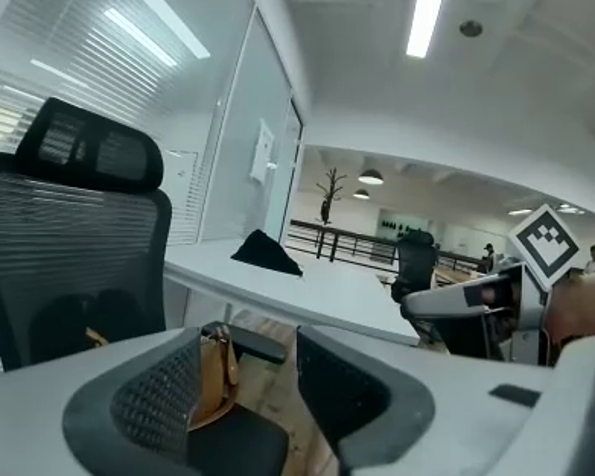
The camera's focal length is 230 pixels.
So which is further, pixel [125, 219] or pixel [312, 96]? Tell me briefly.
Probably pixel [312, 96].
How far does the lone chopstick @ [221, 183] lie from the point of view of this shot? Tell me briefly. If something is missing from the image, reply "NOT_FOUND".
NOT_FOUND
